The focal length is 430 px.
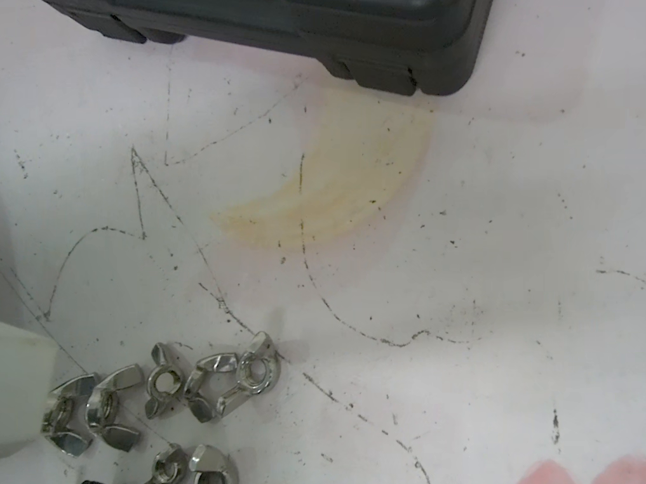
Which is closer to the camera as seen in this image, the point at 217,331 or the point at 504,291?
the point at 504,291

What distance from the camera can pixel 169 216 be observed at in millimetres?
253

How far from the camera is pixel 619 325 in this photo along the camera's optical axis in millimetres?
152

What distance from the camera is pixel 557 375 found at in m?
0.16

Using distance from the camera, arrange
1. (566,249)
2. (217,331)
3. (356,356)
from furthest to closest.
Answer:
(217,331)
(356,356)
(566,249)

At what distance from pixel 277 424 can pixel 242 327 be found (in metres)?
0.05

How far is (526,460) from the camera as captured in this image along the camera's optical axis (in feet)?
0.52

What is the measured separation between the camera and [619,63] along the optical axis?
171 mm

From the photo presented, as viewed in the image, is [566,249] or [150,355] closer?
[566,249]

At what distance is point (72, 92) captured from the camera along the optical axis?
29.6 centimetres

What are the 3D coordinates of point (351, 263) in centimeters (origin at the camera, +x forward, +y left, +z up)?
(20.6, -1.5, -1.0)

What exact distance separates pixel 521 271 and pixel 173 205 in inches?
7.22

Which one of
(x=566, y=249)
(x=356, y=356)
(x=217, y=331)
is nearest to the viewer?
(x=566, y=249)

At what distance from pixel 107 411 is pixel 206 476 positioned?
0.06 meters

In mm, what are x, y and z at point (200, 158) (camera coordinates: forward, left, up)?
(252, 62, 40)

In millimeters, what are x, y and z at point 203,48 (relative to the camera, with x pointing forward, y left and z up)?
(264, 61, 98)

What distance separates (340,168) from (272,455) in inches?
5.23

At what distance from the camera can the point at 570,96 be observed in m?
0.18

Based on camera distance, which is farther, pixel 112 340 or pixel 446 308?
pixel 112 340

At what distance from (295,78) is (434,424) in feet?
0.57

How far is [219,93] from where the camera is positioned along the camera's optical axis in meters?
0.25

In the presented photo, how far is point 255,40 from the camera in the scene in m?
0.21

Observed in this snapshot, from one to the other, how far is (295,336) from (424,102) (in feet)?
0.40
